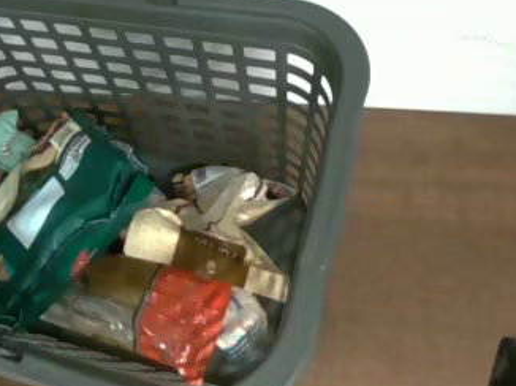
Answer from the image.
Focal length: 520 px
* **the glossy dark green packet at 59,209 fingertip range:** 383mm.
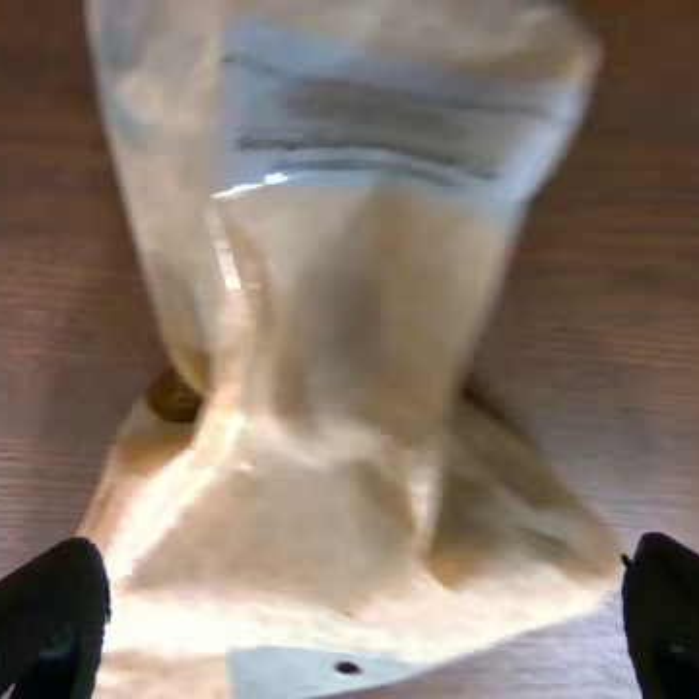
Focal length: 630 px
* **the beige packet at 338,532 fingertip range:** 40mm.
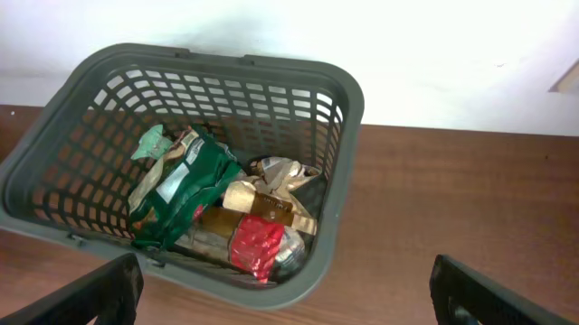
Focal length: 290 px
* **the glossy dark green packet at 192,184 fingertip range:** 373mm.
